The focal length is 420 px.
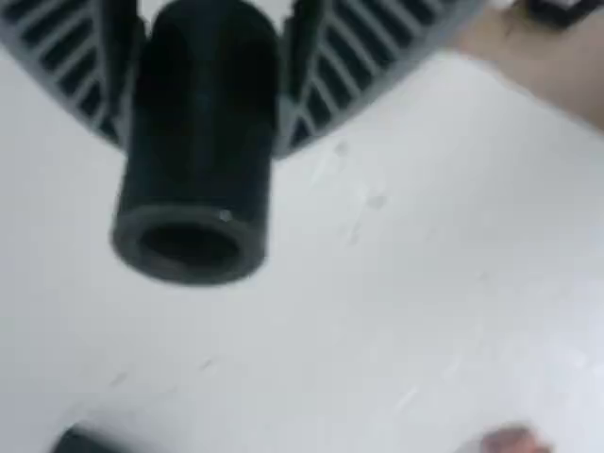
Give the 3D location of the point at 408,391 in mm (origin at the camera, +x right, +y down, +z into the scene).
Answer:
(61, 104, 271)

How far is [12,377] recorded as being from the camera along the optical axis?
0.24 metres

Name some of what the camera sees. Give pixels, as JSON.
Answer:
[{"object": "black sleeve", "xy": [196, 160]}]

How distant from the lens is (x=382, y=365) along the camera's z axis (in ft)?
0.88

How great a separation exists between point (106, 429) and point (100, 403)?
1.6cm

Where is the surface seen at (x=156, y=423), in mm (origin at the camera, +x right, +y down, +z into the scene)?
(-91, 115, 250)

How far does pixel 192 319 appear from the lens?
25.5cm

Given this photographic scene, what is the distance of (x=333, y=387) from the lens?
0.871ft

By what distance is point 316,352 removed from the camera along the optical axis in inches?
10.41

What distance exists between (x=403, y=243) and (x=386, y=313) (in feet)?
0.15

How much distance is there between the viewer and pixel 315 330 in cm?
26.5

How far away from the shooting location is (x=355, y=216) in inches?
10.56

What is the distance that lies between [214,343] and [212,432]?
0.05m

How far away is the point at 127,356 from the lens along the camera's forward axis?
9.82 inches

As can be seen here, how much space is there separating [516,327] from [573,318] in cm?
4.1
